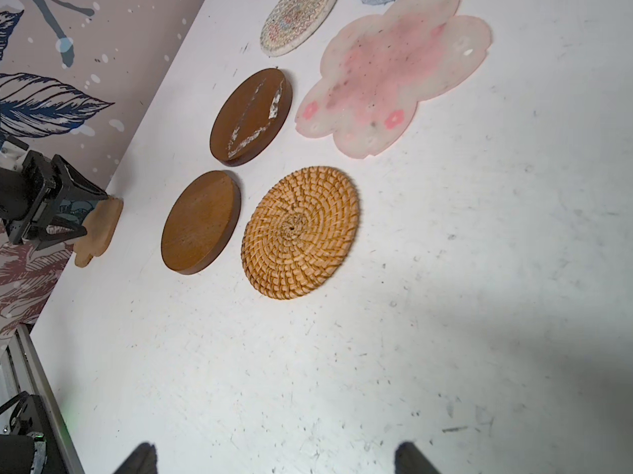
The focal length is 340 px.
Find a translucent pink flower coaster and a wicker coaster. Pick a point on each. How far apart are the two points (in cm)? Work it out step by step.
Translucent pink flower coaster: pixel (396, 58), depth ≈ 27.0 cm
Wicker coaster: pixel (302, 226), depth ≈ 26.4 cm
Gap across the image ≈ 14.6 cm
Depth gap = 27.0 − 26.4 = 0.6 cm
Distance = √(gap across the image² + depth gap²) = √(14.6² + 0.6²) = 14.6 cm
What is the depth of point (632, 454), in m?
0.13
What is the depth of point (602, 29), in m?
0.18
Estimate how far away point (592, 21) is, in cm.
19.0
